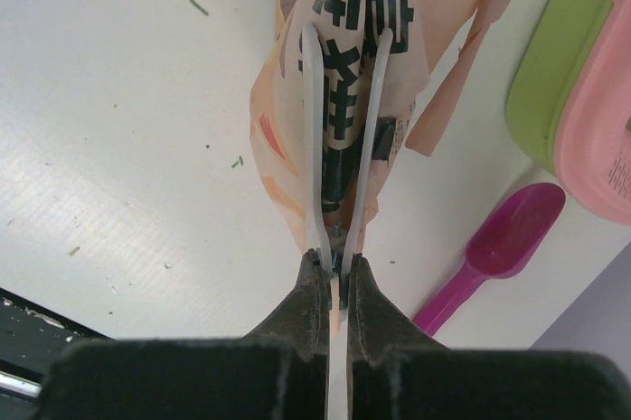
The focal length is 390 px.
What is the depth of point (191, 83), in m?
0.25
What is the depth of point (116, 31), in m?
0.22
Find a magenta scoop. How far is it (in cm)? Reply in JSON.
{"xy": [504, 243], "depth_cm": 41.6}
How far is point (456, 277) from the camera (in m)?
0.42
